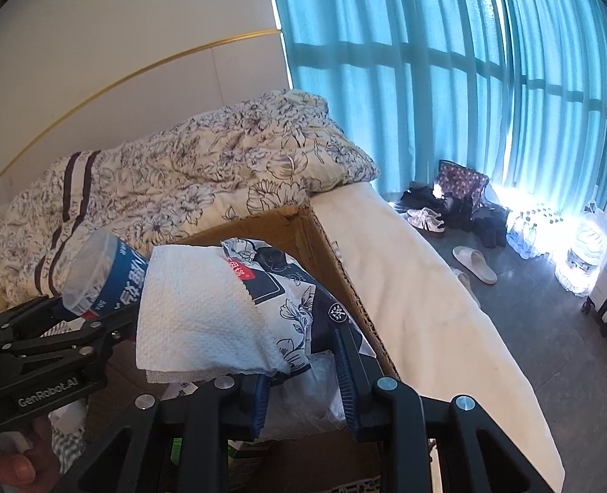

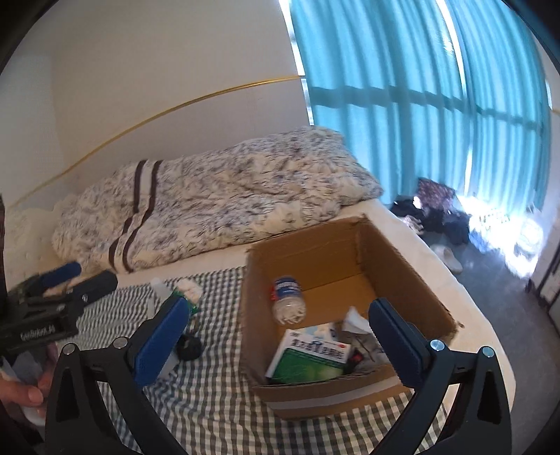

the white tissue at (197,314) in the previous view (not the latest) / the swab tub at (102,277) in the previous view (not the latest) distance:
8 cm
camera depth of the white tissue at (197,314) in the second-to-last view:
9 cm
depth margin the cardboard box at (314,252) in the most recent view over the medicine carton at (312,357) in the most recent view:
17 cm
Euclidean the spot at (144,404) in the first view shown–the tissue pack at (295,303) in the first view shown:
7 cm
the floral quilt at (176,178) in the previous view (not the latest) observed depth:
76 cm
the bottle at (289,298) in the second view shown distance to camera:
38 cm
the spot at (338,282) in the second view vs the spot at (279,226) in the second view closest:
The spot at (338,282) in the second view
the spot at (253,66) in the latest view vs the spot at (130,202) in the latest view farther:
The spot at (253,66) in the latest view
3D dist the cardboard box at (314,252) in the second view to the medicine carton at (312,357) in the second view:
21 cm
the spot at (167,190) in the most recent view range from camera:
100 cm
